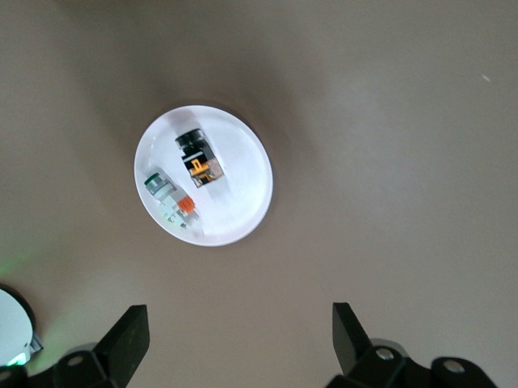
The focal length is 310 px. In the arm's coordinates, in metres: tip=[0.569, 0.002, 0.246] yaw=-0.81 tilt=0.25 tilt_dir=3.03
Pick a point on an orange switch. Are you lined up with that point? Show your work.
Orange switch: at (197, 160)
Where the gripper would land: (287, 189)
Error right in the picture: about -0.101 m
Error up in the picture: about 0.041 m
Picture right, in the arm's axes = (cos(yaw), sin(yaw)) = (cos(-0.81), sin(-0.81)) = (0.689, -0.724)
Picture up, in the arm's axes = (-sin(yaw), cos(yaw)) = (0.724, 0.689)
Move = error right * picture right + error up * picture up = -0.101 * (0.689, -0.724) + 0.041 * (0.724, 0.689) = (-0.040, 0.101) m
New position = tip + move = (0.569, 0.002) + (-0.040, 0.101) = (0.529, 0.103) m
Distance to move = sqrt((-0.040)^2 + 0.101^2) = 0.109 m
Lined up (within 0.02 m)? 0.109 >= 0.02, so no
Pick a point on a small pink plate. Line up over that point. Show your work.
Small pink plate: at (243, 219)
Where the gripper would land: (287, 189)
Error right in the picture: about -0.057 m
Error up in the picture: about -0.041 m
Picture right, in the arm's axes = (cos(yaw), sin(yaw)) = (cos(-0.81), sin(-0.81)) = (0.689, -0.724)
Picture up, in the arm's axes = (-sin(yaw), cos(yaw)) = (0.724, 0.689)
Move = error right * picture right + error up * picture up = -0.057 * (0.689, -0.724) + (-0.041) * (0.724, 0.689) = (-0.069, 0.013) m
New position = tip + move = (0.569, 0.002) + (-0.069, 0.013) = (0.500, 0.015) m
Distance to move = sqrt((-0.069)^2 + 0.013^2) = 0.070 m
Lined up to begin with (within 0.02 m)? 0.070 >= 0.02, so no
